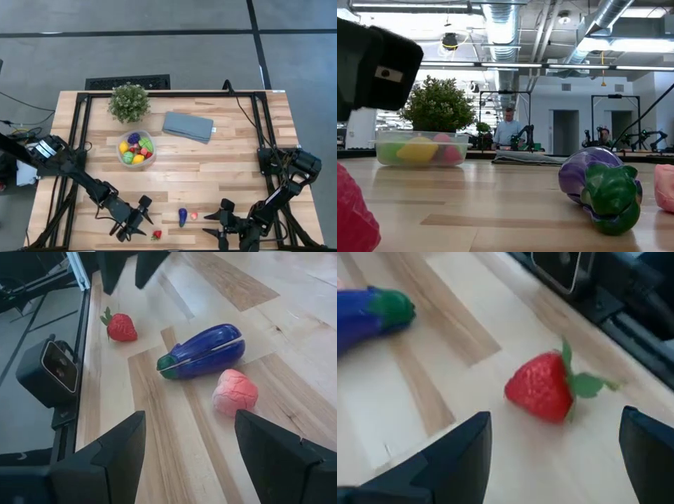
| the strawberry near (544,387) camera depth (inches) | 5.8 |
